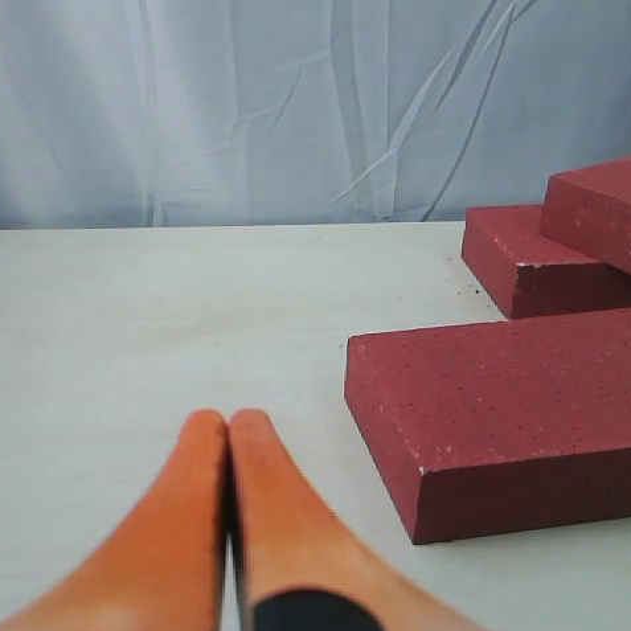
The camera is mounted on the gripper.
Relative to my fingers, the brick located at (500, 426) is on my right.
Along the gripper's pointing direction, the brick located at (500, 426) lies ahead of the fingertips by one hundred eighty-four millimetres.
